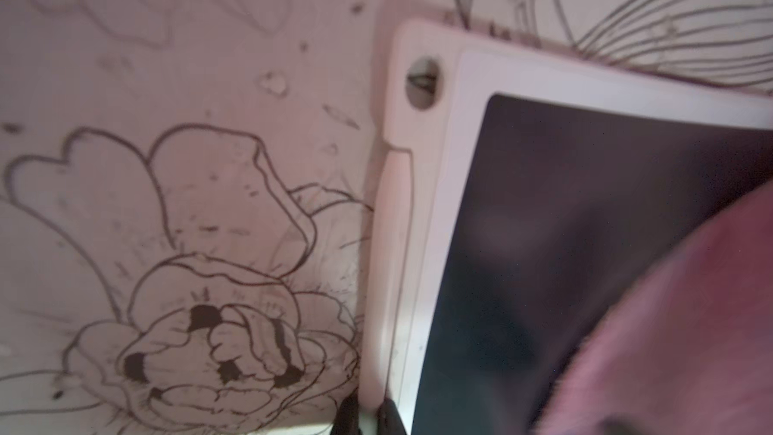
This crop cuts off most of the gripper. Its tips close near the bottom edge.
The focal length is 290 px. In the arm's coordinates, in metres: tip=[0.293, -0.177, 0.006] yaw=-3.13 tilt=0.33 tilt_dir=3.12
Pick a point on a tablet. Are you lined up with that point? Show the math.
Tablet: pixel (559, 164)
Spot straight below the gripper: (369, 415)
Gap right in the picture ≈ 0.050 m
Gap up in the picture ≈ 0.073 m
Picture right, in the arm's axes = (cos(yaw), sin(yaw)) = (cos(-3.13), sin(-3.13)) = (-1.000, -0.012)
Picture up, in the arm's axes = (-sin(yaw), cos(yaw)) = (0.012, -1.000)
Move = gap right · picture right + gap up · picture up = 0.050 · (-1.000, -0.012) + 0.073 · (0.012, -1.000) = (-0.049, -0.074) m
Target = tip + move = (0.293, -0.177) + (-0.049, -0.074) = (0.244, -0.251) m
Length of the move = √((-0.049)² + (-0.074)²) = 0.089 m
Lined up (within 0.02 m)? 0.089 ≥ 0.02, so no
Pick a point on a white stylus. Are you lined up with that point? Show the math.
White stylus: pixel (393, 203)
Spot straight below the gripper: (369, 415)
Gap right in the picture ≈ 0.004 m
Gap up in the picture ≈ 0.068 m
Picture right, in the arm's axes = (cos(yaw), sin(yaw)) = (cos(-3.13), sin(-3.13)) = (-1.000, -0.012)
Picture up, in the arm's axes = (-sin(yaw), cos(yaw)) = (0.012, -1.000)
Move = gap right · picture right + gap up · picture up = 0.004 · (-1.000, -0.012) + 0.068 · (0.012, -1.000) = (-0.003, -0.068) m
Target = tip + move = (0.293, -0.177) + (-0.003, -0.068) = (0.290, -0.245) m
Length of the move = √((-0.003)² + (-0.068)²) = 0.068 m
Lined up (within 0.02 m)? 0.068 ≥ 0.02, so no
